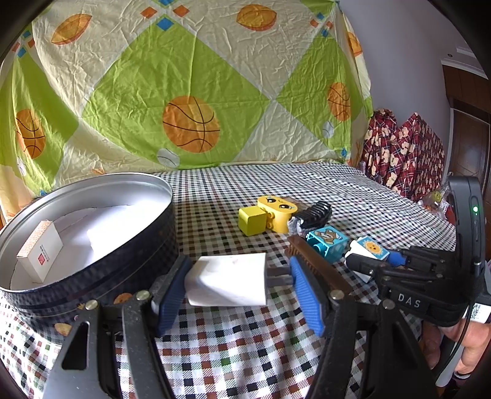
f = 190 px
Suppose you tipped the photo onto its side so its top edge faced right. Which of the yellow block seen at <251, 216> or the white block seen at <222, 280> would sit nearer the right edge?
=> The yellow block.
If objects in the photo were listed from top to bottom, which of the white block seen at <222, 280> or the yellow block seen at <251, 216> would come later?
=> The white block.
